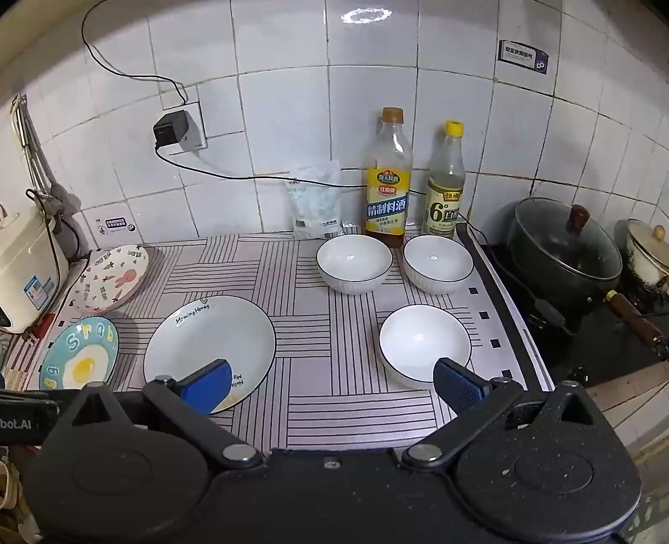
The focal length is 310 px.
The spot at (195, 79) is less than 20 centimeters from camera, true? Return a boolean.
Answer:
False
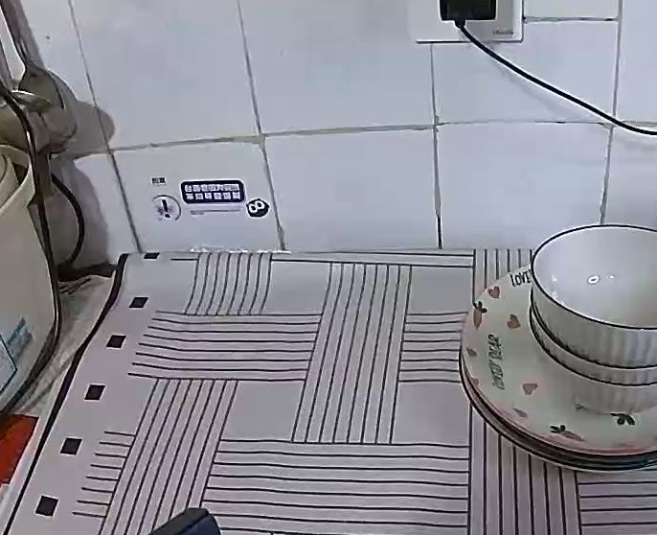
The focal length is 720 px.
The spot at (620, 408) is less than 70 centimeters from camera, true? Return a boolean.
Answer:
True
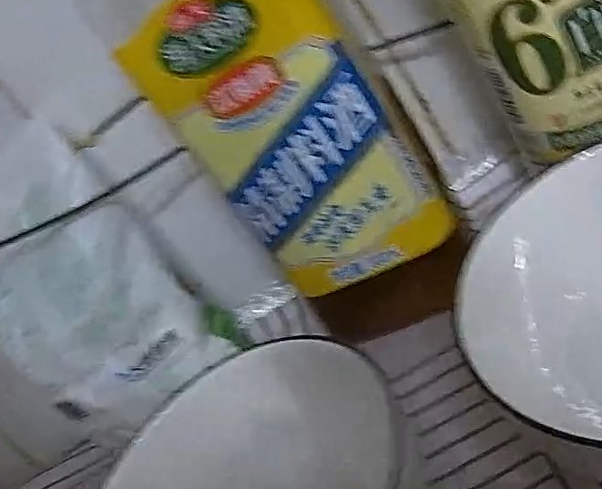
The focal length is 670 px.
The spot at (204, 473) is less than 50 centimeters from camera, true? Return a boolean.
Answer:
True
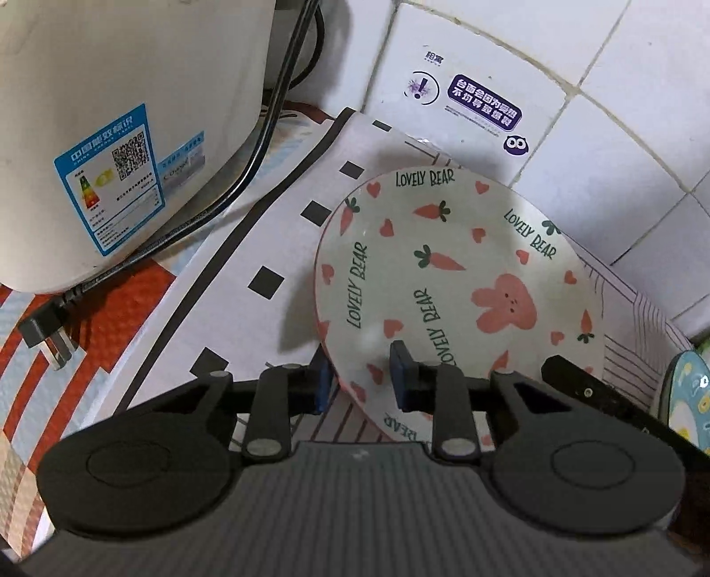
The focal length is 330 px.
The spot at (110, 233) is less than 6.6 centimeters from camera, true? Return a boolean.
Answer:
False
